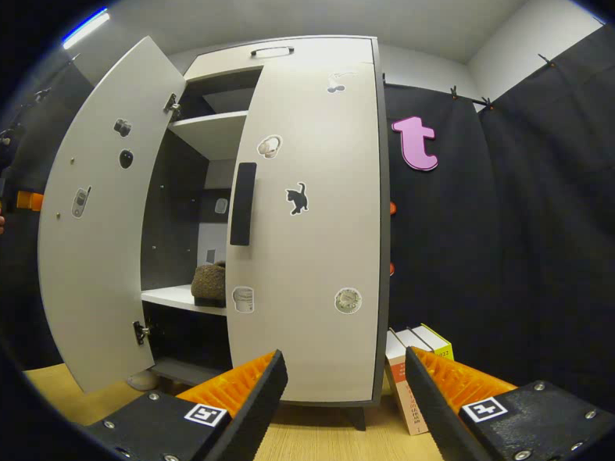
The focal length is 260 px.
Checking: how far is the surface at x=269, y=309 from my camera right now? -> 39.8 centimeters or so.
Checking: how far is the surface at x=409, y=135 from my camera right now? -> 93.7 centimeters or so.
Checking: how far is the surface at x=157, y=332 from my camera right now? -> 51.0 centimeters or so.
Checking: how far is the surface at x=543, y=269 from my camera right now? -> 60.5 centimeters or so.
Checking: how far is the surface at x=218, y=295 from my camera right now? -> 46.9 centimeters or so.
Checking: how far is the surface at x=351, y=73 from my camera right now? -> 44.7 centimeters or so.
